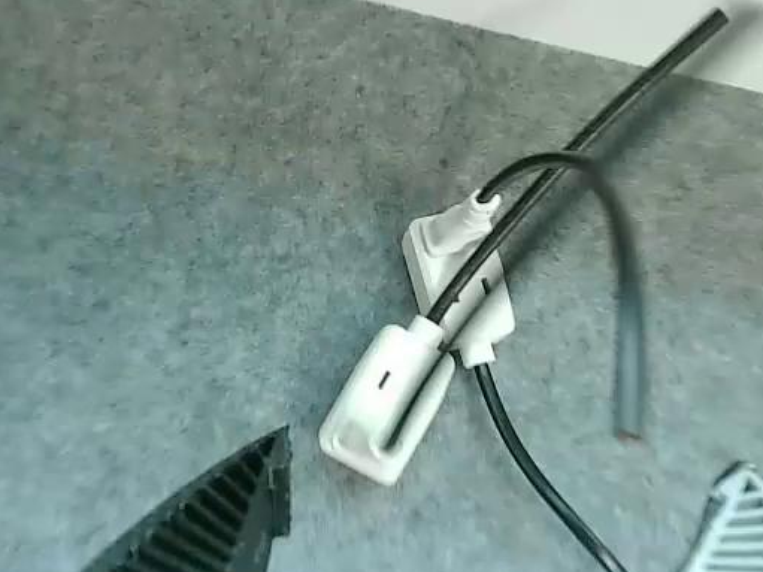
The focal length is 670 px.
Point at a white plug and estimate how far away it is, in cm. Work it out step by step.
Position in the image: (382, 412)
Opposite edges: (351, 468), (433, 323)
Size in the image = √((433 − 351)² + (468 − 323)²) = 167 px
Actual size ≈ 5.8 cm
Depth = focal length × actual size / size in the image = 670 × 5.8 / 167 = 23.3 cm
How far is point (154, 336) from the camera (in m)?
0.249
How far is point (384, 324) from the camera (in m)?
0.257
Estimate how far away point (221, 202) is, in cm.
26.2
